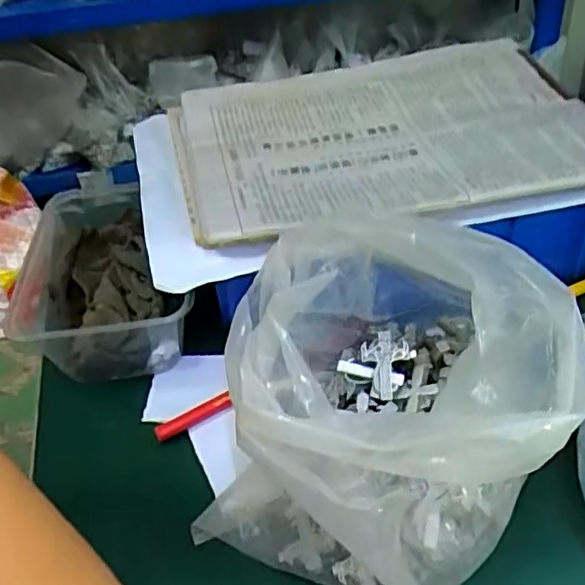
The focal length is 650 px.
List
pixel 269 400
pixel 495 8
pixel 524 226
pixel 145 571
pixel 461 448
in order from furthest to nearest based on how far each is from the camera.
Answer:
pixel 495 8
pixel 524 226
pixel 145 571
pixel 269 400
pixel 461 448

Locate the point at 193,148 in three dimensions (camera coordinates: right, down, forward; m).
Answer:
(-0.069, -0.100, 0.457)

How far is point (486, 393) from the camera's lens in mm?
249

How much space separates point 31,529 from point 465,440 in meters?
0.170

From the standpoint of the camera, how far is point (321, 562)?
0.304 m

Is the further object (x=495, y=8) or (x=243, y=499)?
(x=495, y=8)

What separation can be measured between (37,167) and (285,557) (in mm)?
2456

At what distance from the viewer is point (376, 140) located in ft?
1.451

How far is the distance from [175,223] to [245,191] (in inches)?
1.87

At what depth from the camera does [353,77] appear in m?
0.505

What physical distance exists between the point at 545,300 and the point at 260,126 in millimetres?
270

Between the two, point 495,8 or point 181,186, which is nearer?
point 181,186

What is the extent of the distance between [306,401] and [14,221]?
6.000 ft

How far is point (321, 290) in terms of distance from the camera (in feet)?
1.009

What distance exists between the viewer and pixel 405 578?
281 mm

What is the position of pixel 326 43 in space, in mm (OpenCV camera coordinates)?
(92, -668, 1762)

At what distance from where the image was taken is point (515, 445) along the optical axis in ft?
0.792

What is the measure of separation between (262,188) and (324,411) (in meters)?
0.170

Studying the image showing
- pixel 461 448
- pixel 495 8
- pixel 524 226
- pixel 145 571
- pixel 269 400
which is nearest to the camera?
pixel 461 448

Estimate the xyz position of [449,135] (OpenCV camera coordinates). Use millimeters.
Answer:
(106, -106, 441)

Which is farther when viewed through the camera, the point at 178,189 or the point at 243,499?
the point at 178,189

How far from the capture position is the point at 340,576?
0.299m

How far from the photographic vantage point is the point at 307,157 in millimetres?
438
